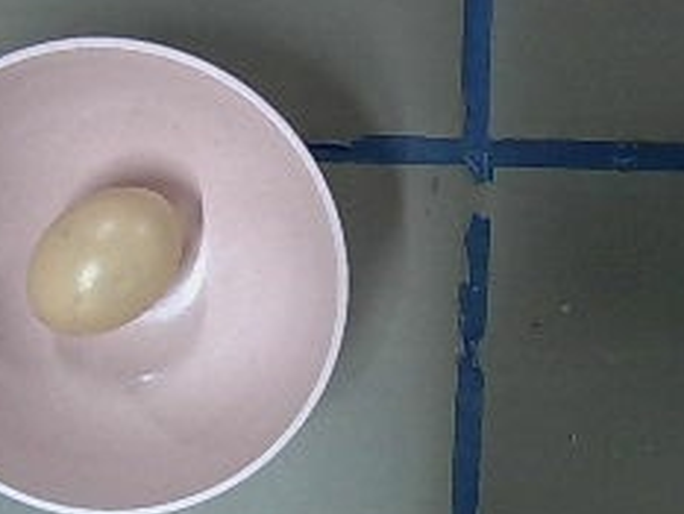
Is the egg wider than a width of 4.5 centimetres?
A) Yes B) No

A

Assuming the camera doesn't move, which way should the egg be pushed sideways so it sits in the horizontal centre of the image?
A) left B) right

B

